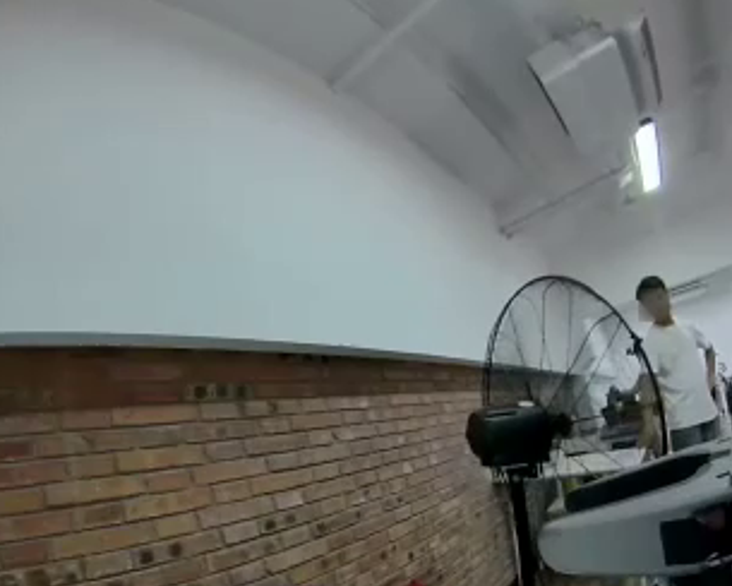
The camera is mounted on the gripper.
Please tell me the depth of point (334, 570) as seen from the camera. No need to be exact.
93cm
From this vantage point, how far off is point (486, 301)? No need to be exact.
256cm
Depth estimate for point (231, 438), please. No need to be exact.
91cm
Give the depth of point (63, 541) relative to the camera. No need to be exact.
47cm
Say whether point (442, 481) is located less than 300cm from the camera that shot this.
yes
